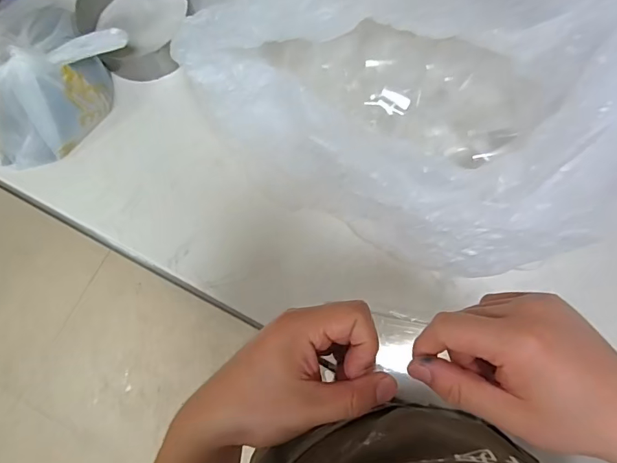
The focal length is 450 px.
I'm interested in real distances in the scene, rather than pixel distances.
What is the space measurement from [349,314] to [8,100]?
2.020 ft

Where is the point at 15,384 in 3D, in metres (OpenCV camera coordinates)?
(-0.995, 0.518, 1.473)

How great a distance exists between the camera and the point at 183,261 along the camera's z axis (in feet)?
2.178

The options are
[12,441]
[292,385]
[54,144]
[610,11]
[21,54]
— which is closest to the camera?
[292,385]

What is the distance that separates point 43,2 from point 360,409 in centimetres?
86.6

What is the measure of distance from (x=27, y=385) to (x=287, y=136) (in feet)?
4.713

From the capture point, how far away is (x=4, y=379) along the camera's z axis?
1.489m

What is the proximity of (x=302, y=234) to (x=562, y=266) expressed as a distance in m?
0.366

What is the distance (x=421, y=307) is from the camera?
646 mm

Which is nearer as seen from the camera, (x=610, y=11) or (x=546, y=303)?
(x=546, y=303)

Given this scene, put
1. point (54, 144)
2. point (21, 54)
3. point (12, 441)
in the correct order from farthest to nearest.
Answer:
point (12, 441)
point (54, 144)
point (21, 54)

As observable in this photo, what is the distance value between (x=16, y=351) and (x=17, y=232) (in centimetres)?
42.5

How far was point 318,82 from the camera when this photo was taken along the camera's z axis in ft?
2.270

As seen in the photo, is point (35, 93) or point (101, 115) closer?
point (35, 93)

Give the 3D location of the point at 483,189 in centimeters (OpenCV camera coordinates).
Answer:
(20.7, -4.8, 54.2)

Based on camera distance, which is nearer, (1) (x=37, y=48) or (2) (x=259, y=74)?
(2) (x=259, y=74)

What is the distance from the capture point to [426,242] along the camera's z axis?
54.9cm

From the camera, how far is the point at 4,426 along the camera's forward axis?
1443 millimetres

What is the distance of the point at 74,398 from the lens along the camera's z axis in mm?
1482

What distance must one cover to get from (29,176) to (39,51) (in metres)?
0.199

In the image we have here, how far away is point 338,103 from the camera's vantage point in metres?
0.693

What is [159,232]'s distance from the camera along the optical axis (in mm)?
670

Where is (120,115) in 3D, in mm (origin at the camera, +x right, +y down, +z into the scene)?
(-304, -186, 731)
